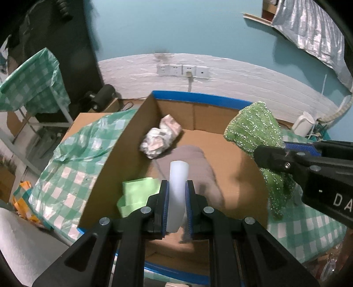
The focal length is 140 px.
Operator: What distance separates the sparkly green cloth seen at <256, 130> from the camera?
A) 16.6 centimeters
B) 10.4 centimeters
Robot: B
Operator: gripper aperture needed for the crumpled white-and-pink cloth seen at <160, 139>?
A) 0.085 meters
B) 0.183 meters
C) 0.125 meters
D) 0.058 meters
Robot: D
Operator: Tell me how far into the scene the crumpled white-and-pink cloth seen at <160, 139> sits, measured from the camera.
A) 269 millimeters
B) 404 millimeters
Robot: A
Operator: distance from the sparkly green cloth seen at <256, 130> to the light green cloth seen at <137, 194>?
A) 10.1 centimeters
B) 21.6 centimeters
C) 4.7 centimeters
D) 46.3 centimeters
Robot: B
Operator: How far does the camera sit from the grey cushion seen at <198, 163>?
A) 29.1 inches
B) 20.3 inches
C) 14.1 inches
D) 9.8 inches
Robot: D
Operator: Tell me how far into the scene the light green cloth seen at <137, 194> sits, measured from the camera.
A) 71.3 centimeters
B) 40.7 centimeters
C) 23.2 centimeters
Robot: C
